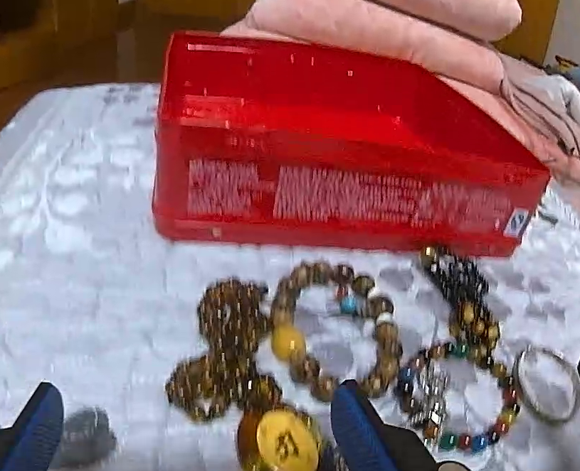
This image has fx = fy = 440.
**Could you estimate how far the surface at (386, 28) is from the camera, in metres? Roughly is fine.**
0.90 m.

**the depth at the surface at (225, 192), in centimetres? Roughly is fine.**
21 cm.

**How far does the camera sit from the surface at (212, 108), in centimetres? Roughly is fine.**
39 cm.

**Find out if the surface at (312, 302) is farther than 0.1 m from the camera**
Yep.

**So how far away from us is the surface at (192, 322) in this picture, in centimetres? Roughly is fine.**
18 cm.

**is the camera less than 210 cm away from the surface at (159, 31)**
Nope.

